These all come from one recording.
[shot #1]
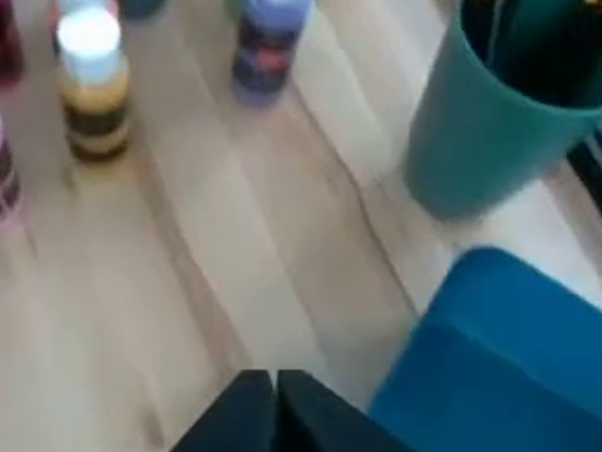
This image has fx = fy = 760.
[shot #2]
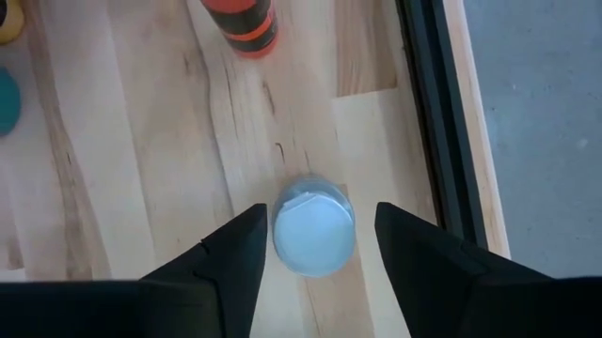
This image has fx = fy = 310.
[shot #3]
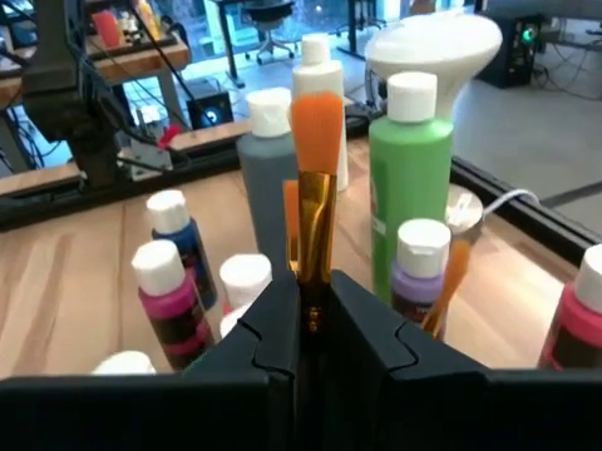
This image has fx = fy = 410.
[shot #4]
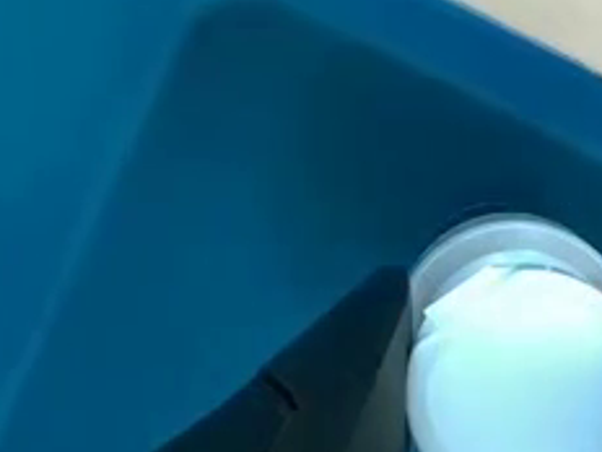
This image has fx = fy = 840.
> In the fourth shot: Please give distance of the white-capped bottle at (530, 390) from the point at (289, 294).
I get 12 cm.
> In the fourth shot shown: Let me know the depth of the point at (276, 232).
I'd estimate 20 cm.
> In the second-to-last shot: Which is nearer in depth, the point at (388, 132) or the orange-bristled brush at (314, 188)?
The orange-bristled brush at (314, 188) is closest.
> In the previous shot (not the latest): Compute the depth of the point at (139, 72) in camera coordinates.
Roughly 136 cm.
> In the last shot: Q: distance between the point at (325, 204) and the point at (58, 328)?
7 cm or so.
